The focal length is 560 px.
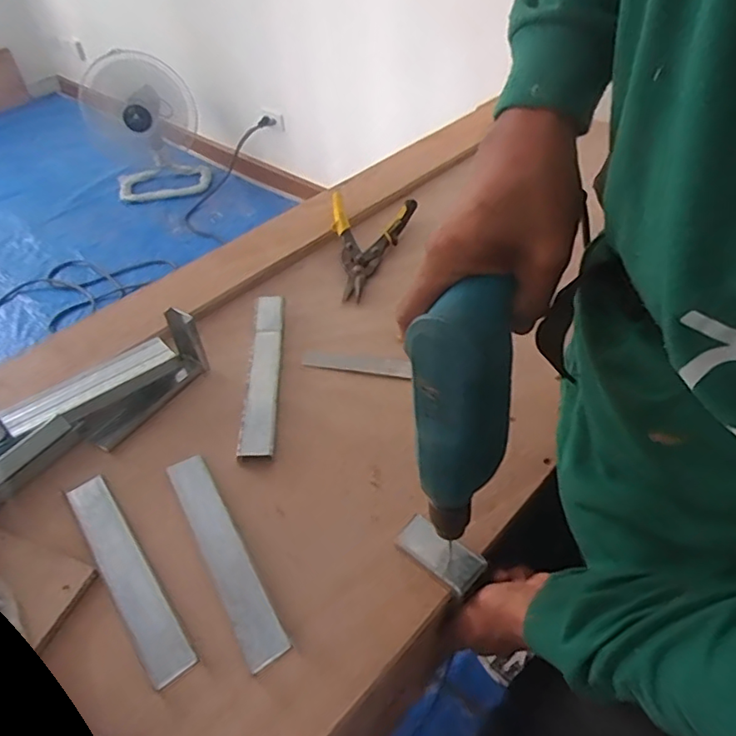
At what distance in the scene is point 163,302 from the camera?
74.8 cm

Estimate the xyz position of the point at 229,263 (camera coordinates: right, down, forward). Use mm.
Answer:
(-200, -151, 810)

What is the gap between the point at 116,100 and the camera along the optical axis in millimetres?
2200

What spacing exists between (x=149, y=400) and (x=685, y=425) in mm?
550

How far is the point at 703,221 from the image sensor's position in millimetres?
217

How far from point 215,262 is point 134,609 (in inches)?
19.52

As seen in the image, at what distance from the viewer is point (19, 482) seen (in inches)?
21.88

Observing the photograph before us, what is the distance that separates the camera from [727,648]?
28.4 centimetres

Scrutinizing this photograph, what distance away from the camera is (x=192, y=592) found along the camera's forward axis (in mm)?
495

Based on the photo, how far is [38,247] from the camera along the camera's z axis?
2.084m

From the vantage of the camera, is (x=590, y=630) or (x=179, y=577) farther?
(x=179, y=577)

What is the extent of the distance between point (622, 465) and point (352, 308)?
0.429 m

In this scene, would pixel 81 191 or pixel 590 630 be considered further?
pixel 81 191

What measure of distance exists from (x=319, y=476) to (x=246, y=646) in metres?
0.171

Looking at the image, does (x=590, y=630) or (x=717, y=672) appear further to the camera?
(x=590, y=630)

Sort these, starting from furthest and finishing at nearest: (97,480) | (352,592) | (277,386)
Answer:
(277,386) → (97,480) → (352,592)

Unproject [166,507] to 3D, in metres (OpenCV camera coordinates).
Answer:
(-0.200, 0.139, 0.559)

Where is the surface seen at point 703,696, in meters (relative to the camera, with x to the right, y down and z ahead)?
(0.170, 0.167, 0.284)

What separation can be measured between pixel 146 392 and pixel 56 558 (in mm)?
202

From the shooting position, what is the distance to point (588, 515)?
0.430 metres

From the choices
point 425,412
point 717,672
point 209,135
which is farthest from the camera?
point 209,135

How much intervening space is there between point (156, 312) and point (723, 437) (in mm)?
646

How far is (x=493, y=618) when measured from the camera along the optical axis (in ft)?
1.483
